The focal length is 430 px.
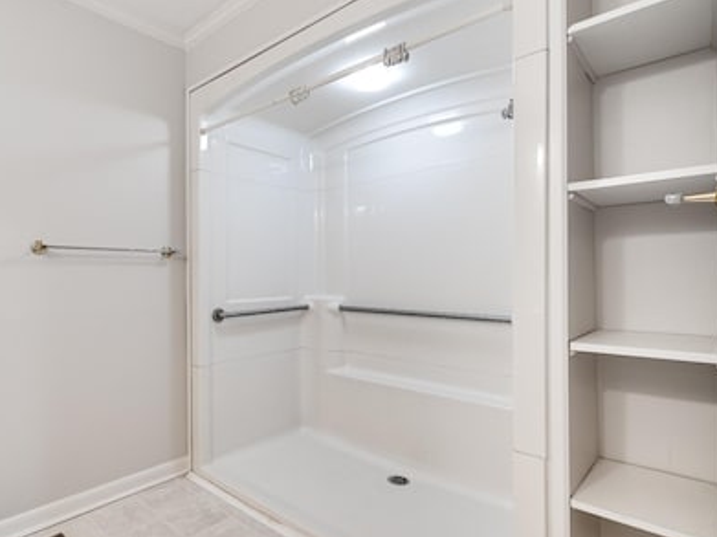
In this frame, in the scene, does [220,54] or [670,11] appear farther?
[220,54]

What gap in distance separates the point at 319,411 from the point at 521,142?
233 centimetres

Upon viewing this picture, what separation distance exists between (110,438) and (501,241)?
2239 millimetres

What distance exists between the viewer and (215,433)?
2342 mm

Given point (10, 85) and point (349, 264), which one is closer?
point (10, 85)

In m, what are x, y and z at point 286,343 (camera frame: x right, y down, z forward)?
(-0.54, 0.53, 2.98)

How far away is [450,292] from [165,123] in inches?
73.0

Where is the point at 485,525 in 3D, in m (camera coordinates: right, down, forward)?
(0.54, 1.17, 2.09)

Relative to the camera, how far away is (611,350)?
1151 mm

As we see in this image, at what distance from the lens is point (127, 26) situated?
202 cm

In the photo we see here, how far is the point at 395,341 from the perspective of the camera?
2.78 metres

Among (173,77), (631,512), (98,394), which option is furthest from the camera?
(173,77)

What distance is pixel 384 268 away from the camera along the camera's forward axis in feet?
9.30

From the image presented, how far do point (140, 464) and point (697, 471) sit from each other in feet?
7.32

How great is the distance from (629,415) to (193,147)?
221 centimetres

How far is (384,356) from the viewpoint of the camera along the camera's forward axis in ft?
9.24

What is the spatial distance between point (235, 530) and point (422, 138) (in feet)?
7.54

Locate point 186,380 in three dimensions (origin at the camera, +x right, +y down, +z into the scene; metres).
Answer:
(-1.01, 0.64, 2.32)

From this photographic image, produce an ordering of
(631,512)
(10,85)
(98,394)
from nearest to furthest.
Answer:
(631,512), (10,85), (98,394)

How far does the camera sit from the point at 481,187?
8.14ft

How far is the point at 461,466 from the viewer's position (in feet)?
7.92

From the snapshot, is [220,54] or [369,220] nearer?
[220,54]

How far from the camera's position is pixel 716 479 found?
133 centimetres
